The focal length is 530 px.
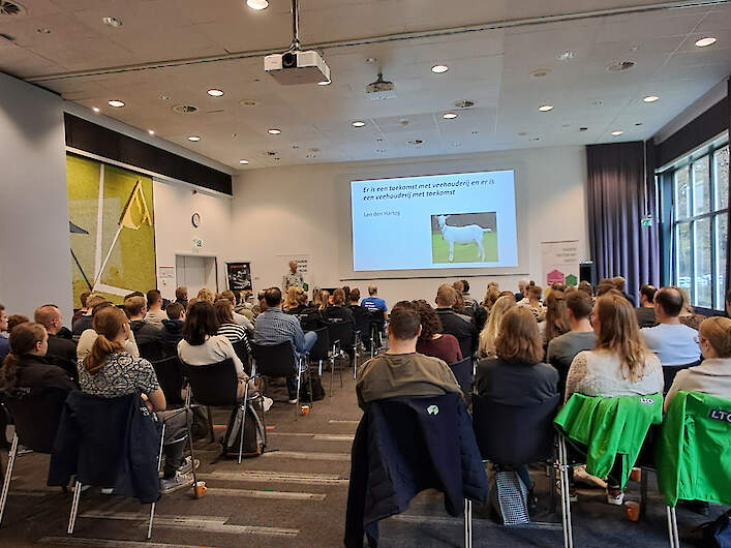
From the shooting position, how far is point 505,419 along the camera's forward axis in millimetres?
2648

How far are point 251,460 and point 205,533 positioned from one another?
1143 mm

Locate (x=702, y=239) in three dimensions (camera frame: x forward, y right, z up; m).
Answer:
(9.70, 6.38, 0.65)

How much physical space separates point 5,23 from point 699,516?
7.23 meters

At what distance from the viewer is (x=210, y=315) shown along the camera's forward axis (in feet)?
13.1

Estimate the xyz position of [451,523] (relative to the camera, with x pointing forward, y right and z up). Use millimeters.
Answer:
(2967, 494, -1431)

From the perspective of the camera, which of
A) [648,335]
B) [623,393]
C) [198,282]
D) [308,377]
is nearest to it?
[623,393]

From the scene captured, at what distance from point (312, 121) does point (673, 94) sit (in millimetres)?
5951

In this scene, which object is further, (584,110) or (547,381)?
(584,110)

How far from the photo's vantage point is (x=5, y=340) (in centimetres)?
414

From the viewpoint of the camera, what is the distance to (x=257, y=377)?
17.6ft

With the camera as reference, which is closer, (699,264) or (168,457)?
(168,457)

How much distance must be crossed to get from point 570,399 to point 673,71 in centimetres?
675

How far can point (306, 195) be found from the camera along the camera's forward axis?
13.1 metres

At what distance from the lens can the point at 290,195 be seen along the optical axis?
1321cm

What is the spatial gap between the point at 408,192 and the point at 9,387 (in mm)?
10021

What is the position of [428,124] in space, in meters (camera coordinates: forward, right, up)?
(9.64, 1.17, 2.73)

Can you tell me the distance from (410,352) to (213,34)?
4798 mm

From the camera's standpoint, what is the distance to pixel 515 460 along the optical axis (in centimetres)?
268

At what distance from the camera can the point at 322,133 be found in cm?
1011

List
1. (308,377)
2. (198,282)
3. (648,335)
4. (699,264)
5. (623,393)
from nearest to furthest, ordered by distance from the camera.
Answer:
(623,393), (648,335), (308,377), (699,264), (198,282)

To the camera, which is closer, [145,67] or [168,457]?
[168,457]

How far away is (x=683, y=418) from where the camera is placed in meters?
2.36
